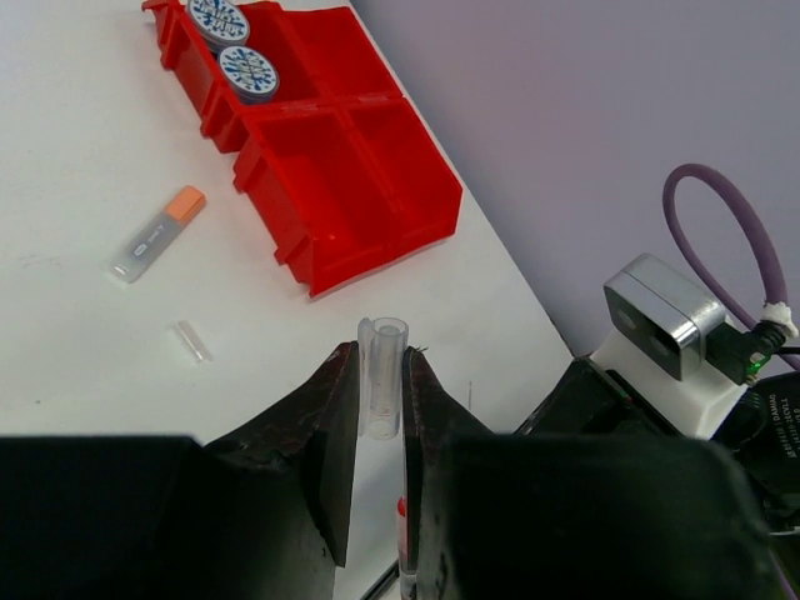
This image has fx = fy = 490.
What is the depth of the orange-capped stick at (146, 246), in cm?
46.1
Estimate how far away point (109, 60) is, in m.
0.493
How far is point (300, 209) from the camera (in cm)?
46.1
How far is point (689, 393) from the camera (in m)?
0.209
